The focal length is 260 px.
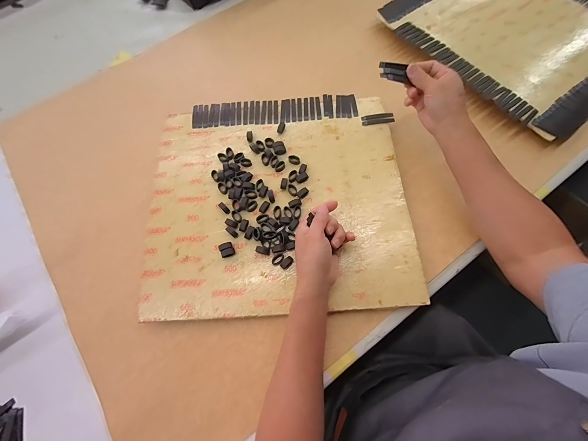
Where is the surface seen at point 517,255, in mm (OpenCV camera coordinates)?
(307, 48, 362)

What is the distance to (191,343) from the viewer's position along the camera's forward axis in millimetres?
402

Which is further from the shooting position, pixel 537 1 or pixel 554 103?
pixel 537 1

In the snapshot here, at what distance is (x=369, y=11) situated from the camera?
0.61 meters

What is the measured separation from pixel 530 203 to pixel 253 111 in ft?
1.58

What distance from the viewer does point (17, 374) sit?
0.40 meters

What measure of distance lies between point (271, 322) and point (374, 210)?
9.51 inches

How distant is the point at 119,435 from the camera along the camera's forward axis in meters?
0.36

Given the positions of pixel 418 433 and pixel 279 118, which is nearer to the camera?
pixel 418 433

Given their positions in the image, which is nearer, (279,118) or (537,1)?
(279,118)

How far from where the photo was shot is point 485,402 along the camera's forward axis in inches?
9.19

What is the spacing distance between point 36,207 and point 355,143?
590 mm

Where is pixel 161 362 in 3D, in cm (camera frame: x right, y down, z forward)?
(-19.6, 21.0, 39.1)

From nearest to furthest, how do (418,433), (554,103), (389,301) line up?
(418,433)
(389,301)
(554,103)

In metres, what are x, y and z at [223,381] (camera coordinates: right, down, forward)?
(-0.103, 0.235, 0.385)

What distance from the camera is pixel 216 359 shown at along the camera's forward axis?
1.294 ft

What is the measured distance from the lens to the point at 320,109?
0.52m

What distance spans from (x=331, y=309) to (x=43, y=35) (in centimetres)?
94.7

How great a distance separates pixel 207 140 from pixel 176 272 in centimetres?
25.5

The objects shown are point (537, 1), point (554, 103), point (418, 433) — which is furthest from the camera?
point (537, 1)

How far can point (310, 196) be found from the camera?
45.7 centimetres

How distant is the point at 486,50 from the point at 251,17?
519mm

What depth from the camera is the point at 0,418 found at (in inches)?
14.60
